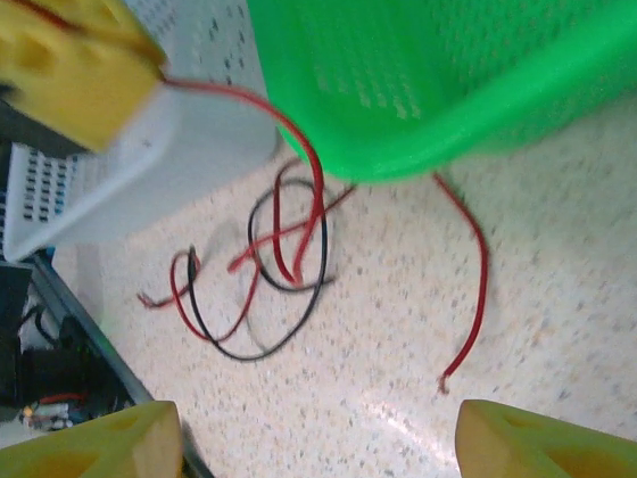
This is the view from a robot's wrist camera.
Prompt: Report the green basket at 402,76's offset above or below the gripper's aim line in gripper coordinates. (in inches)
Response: It's 2 inches up in the gripper's frame.

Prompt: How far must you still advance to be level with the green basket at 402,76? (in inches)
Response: Something like 7 inches.

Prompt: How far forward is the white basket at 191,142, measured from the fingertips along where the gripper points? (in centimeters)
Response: Around 20 centimeters forward.

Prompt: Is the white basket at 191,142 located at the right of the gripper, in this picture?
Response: No

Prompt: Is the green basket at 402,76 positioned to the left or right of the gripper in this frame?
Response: Right, no doubt.

